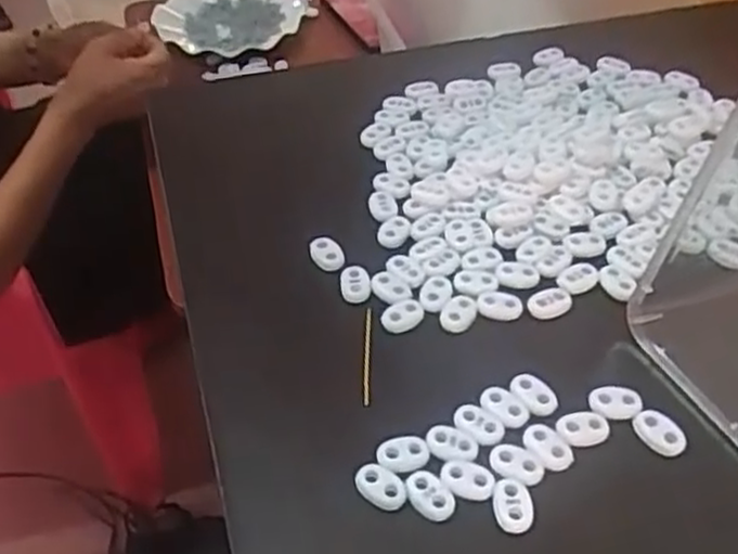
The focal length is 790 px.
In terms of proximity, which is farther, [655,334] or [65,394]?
[65,394]

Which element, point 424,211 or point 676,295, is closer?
point 676,295

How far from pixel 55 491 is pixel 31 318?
1.064ft

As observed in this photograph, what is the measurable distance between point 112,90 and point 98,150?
6.0 centimetres

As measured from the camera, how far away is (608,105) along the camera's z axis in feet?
1.717

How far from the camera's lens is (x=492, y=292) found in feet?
1.347

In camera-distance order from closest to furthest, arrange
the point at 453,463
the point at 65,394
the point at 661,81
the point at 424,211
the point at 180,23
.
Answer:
the point at 453,463 → the point at 424,211 → the point at 661,81 → the point at 65,394 → the point at 180,23

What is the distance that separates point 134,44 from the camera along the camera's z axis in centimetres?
76.1

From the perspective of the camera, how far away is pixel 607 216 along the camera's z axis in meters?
0.451

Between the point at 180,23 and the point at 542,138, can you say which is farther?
the point at 180,23

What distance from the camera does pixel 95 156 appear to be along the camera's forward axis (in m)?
0.758

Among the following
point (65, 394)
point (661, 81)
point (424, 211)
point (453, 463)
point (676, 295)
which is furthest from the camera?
point (65, 394)

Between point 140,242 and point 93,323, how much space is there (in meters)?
0.125

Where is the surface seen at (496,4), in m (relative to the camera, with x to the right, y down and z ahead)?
(0.139, -0.299, 0.887)

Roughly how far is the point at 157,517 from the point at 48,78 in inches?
23.90

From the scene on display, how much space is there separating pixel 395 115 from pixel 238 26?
0.613m

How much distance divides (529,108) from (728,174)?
0.395ft

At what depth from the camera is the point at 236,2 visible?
107.7 centimetres

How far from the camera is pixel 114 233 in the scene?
787 millimetres

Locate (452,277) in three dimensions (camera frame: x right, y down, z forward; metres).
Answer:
(0.043, 0.000, 0.418)

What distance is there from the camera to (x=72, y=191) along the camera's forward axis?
0.760 metres

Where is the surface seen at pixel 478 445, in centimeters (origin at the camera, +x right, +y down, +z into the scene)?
(4.7, 7.3, 35.2)

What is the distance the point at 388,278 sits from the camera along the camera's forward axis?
41.5 cm
